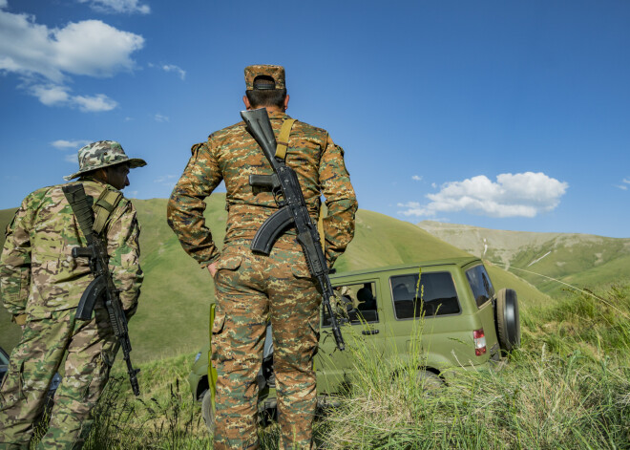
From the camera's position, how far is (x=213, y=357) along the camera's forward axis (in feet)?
7.34

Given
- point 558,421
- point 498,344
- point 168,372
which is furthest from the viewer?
point 168,372

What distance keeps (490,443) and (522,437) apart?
143mm

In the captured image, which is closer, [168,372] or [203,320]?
[168,372]

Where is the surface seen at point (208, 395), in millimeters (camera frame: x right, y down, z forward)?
(-1292, 2063, 4988)

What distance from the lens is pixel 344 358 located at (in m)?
4.64

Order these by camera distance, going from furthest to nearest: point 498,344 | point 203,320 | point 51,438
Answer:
1. point 203,320
2. point 498,344
3. point 51,438

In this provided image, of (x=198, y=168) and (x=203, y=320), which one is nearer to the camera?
(x=198, y=168)

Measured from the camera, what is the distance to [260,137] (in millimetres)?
2348

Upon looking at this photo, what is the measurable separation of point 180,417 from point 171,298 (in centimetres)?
1876

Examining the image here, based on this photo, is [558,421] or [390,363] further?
[390,363]

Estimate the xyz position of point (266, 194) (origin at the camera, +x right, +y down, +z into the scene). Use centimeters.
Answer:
(-27, -17, 234)

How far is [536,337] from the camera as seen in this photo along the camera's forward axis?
201 inches

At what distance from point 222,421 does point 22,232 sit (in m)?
1.88

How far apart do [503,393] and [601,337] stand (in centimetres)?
286

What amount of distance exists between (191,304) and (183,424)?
18.3 m

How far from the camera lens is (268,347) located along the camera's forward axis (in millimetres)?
4809

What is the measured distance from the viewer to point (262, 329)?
7.29ft

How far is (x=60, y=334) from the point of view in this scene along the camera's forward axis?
2482 mm

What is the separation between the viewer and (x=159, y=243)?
1101 inches

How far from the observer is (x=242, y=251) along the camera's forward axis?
220 centimetres

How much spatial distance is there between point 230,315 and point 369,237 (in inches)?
1491

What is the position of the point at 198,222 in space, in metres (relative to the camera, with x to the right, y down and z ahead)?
(-0.69, -0.02, 2.43)
